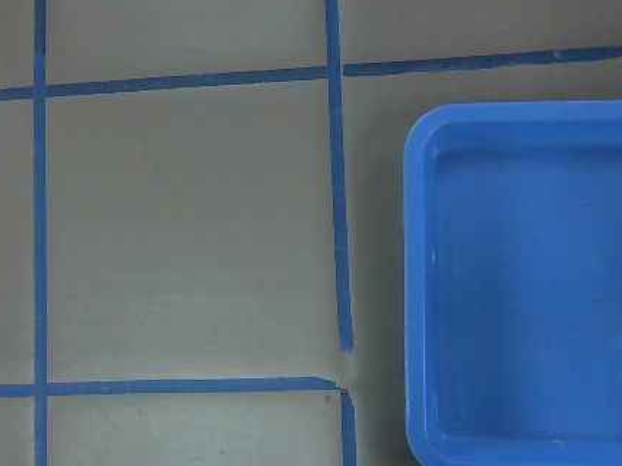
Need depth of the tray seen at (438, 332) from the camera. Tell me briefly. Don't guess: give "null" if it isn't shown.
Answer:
Looking through the camera, the tray seen at (438, 332) is about 50.8cm away.
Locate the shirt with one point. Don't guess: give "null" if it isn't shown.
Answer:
null
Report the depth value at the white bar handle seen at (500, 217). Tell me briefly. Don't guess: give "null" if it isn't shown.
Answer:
null
